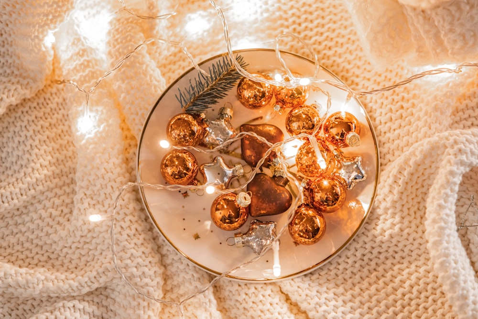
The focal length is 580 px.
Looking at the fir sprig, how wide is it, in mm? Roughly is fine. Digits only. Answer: 28
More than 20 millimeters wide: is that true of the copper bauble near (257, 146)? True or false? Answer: true
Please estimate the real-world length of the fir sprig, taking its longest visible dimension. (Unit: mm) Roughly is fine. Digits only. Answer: 67
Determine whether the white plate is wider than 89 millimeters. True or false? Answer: true
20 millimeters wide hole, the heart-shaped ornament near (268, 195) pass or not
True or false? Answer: false
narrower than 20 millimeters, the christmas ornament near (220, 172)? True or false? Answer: false
